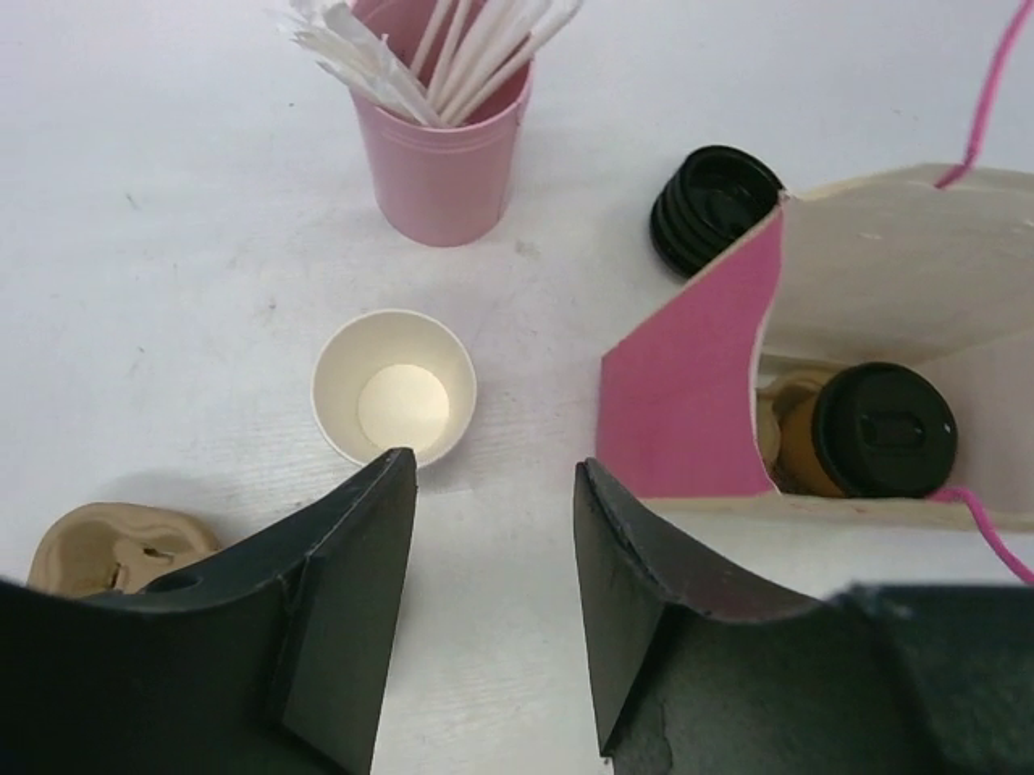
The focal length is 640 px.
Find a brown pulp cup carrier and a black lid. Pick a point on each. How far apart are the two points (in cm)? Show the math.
Brown pulp cup carrier: at (105, 548), depth: about 40.3 cm
Black lid: at (884, 435), depth: about 37.0 cm
Gap in the image plane: about 48.5 cm
Depth gap = 40.3 - 37.0 = 3.3 cm
Distance = sqrt(gap in the image plane^2 + depth gap^2) = sqrt(48.5^2 + 3.3^2) = 48.6 cm
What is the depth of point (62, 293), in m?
0.454
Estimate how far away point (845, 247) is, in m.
0.291
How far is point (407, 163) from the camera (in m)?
0.374
